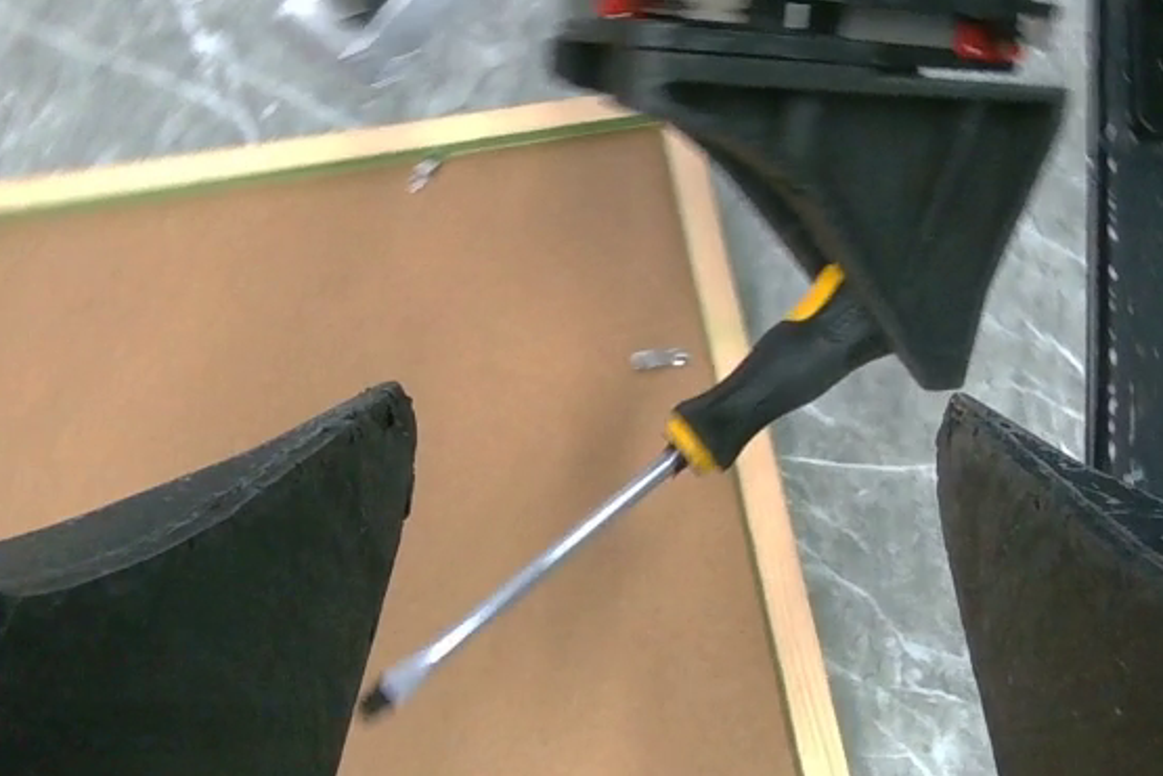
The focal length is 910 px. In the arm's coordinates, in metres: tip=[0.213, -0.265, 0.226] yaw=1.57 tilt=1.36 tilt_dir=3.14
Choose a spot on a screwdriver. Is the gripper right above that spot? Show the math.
Screwdriver: pixel (822, 340)
Where the gripper would land: (692, 605)
Gap right in the picture ≈ 0.034 m
Gap up in the picture ≈ 0.044 m
Picture right, in the arm's axes = (cos(yaw), sin(yaw)) = (cos(1.57), sin(1.57)) = (0.001, 1.000)
Picture up, in the arm's axes = (-sin(yaw), cos(yaw)) = (-1.000, 0.001)
Move = gap right × picture right + gap up × picture up = 0.034 × (0.001, 1.000) + 0.044 × (-1.000, 0.001) = (-0.044, 0.034) m
Goal = tip + move = (0.213, -0.265) + (-0.044, 0.034) = (0.169, -0.231) m
Length of the move = √((-0.044)² + 0.034²) = 0.056 m
Lined up (within 0.02 m)? 0.056 ≥ 0.02, so no
